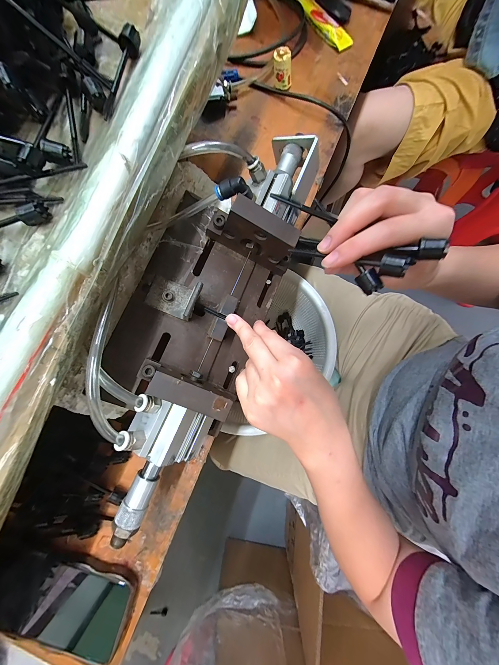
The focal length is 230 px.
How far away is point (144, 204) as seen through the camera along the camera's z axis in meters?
0.188

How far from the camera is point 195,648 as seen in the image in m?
0.542

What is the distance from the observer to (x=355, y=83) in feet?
1.230

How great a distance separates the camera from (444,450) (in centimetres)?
22.0

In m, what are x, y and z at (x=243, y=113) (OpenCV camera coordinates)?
(-0.009, -0.345, 0.364)

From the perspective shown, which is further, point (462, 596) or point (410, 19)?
point (410, 19)

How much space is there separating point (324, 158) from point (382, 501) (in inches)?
20.62

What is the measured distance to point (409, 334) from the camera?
1.334 ft

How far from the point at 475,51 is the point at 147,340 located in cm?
85.3

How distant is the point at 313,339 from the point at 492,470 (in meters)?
0.379

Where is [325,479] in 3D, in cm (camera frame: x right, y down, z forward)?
(6.5, 12.6, 19.8)

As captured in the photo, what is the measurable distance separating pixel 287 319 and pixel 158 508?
45.7cm

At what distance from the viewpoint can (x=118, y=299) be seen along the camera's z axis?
0.257m

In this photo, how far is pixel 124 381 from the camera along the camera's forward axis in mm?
241

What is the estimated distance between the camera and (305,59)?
376 mm

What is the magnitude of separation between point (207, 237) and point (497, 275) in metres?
0.338

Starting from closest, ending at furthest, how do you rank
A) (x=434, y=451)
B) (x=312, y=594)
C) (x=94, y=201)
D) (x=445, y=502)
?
1. (x=94, y=201)
2. (x=445, y=502)
3. (x=434, y=451)
4. (x=312, y=594)

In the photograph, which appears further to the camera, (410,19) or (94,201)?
(410,19)

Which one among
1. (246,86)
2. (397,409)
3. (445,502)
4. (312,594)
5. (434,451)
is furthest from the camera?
(312,594)

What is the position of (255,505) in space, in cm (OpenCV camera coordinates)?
(2.3, 71.6, 95.8)

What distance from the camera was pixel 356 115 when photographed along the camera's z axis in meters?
0.478

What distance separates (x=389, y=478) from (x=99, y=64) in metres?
0.554

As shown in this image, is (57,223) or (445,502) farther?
(445,502)
